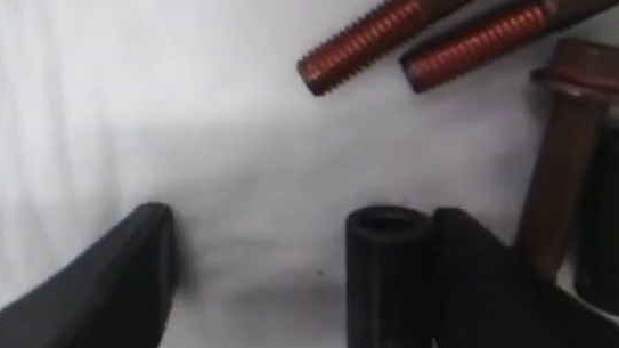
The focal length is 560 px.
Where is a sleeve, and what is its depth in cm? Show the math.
Pixel: (388, 294)
Edge pixels: (345, 298), (428, 298)
Apparent size = 428 − 345 = 83 px
Actual size ≈ 1.7 cm
Depth = focal length × actual size / apparent size = 560 × 1.7 / 83 = 11.5 cm
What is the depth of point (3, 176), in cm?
12.3
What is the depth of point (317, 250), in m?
0.125
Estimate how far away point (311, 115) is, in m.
0.120
